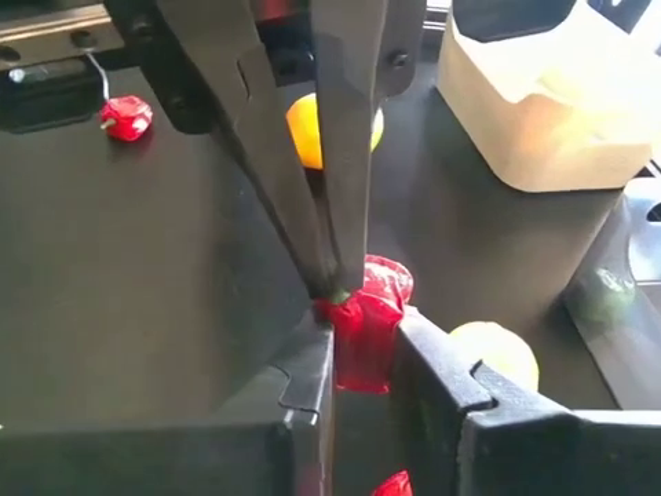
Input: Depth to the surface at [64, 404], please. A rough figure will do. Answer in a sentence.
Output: The distance from the camera to the surface at [64, 404] is 20 centimetres.
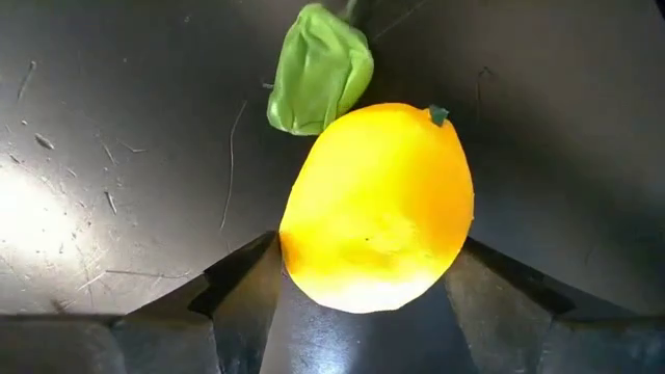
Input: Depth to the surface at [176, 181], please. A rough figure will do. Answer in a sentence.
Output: The distance from the camera to the surface at [176, 181] is 13 centimetres.
